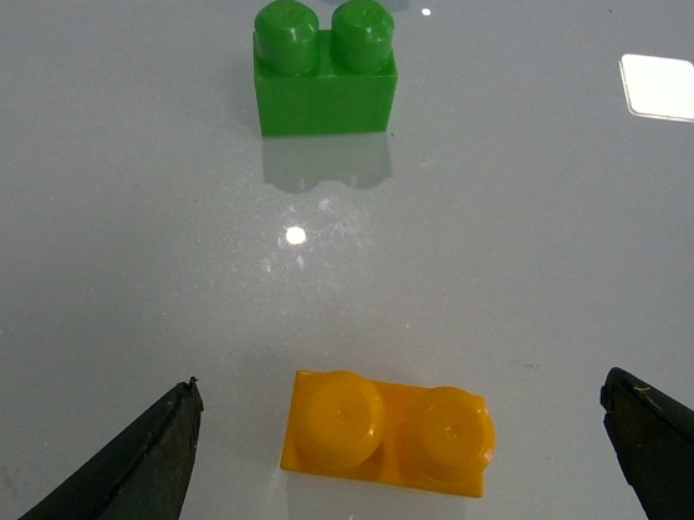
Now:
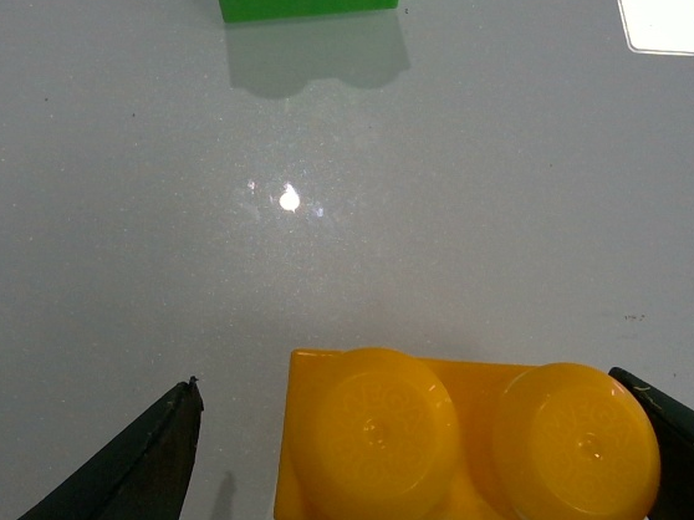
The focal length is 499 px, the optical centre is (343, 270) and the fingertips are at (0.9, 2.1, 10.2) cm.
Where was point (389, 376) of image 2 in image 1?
[349, 386]
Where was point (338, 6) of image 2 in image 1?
[344, 128]
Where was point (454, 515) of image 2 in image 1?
[386, 472]
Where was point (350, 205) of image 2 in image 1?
[341, 274]
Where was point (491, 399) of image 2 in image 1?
[408, 405]
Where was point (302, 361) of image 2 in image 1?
[302, 377]
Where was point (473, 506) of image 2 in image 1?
[395, 467]
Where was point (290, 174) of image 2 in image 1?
[300, 248]
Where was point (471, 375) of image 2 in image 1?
[400, 391]
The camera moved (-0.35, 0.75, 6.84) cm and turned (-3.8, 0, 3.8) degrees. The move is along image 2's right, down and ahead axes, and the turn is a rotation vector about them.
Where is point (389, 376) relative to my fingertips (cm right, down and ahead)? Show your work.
In image 1: (349, 386)
Lens distortion: small
With the camera's turn undone = (349, 386) rotated by (3.8, 0, -3.8) degrees = (355, 351)
Parallax in x = 355 - 389 = -34 px
Pixels from centre = 355 - 343 = 12 px
Depth = (focal length * move right - pixels from centre * move ahead) / parallax = (499 * (-0.35) - 12 * 6.84) / (-34) = (-174.65 - 82.08) / (-34) = -256.73 / (-34) = 7.6 cm
Right of the camera = (x - centre x) * depth / focal length = (389 - 343) * 7.6 / 499 = 0.7 cm
Down from the camera = (y - centre y) * depth / focal length = (376 - 270) * 7.6 / 499 = 1.6 cm
Offset = (right, down, depth) - fingertips = (0.7, 1.6, 7.6) - (0.9, 2.1, 10.2) = (-0.2, -0.5, -2.6) cm
Would the fingertips close on that exact spot? maybe
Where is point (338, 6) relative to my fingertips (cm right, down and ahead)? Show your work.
In image 1: (344, 128)
Lens distortion: small
With the camera's turn undone = (344, 128) rotated by (3.8, 0, -3.8) degrees = (333, 92)
Parallax in y = 92 - 6 = 86 px
Pixels from centre = 92 - 270 = -178 px
Depth = (focal length * move down - pixels from centre * move ahead) / parallax = (499 * 0.75 - (-178) * 6.84) / 86 = (374.25 - (-1217.52)) / 86 = 1591.77 / 86 = 18.5 cm
Right of the camera = (x - centre x) * depth / focal length = (338 - 343) * 18.5 / 499 = -0.2 cm
Down from the camera = (y - centre y) * depth / focal length = (6 - 270) * 18.5 / 499 = -9.8 cm
Offset = (right, down, depth) - fingertips = (-0.2, -9.8, 18.5) - (0.9, 2.1, 10.2) = (-1.1, -11.9, 8.3) cm
Would the fingertips close on that exact spot? no
